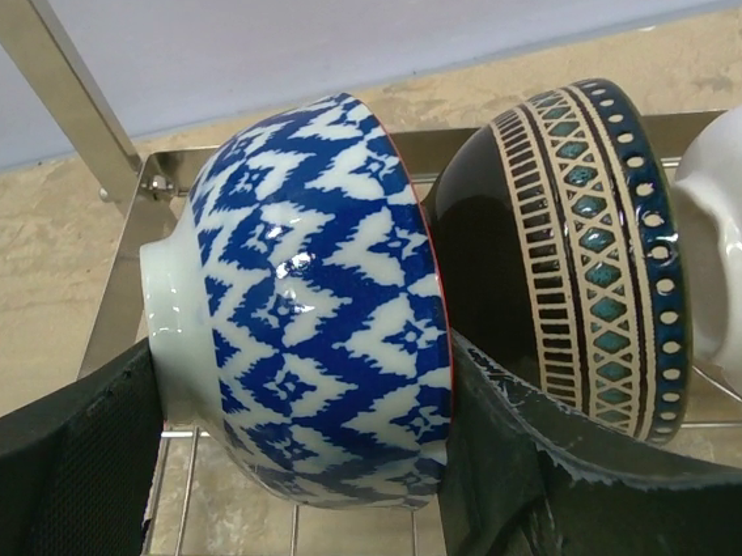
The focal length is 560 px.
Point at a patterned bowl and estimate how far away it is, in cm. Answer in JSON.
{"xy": [297, 317], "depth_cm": 10.3}
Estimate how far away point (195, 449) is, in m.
0.244
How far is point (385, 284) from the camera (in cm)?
10.3
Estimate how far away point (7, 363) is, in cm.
28.8
